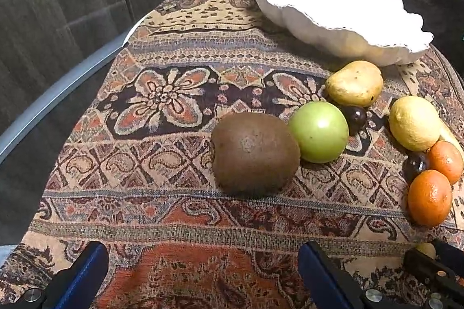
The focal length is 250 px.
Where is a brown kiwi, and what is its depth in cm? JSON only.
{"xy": [256, 154], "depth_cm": 15.3}
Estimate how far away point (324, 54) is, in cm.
26.3
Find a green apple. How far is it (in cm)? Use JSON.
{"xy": [319, 128], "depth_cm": 16.4}
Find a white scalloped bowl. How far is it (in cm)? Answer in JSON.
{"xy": [335, 13], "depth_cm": 30.7}
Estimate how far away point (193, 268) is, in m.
0.160
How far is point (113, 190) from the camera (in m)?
0.191
